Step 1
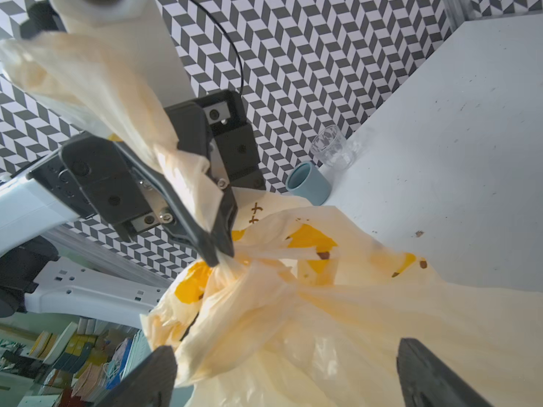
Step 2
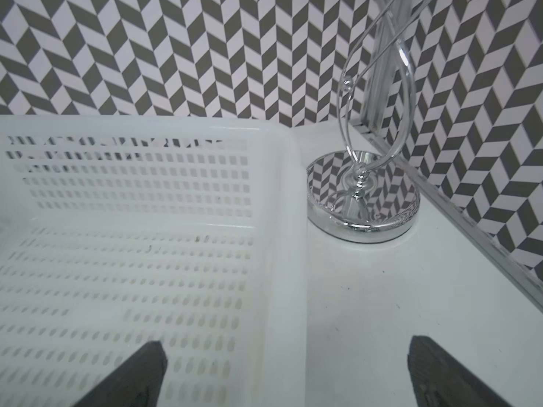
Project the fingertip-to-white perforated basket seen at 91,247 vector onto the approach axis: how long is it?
About 15.9 centimetres
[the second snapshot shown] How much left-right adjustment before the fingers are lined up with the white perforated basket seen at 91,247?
19.5 centimetres to the left
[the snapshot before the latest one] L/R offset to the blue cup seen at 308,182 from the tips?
8.8 centimetres to the right
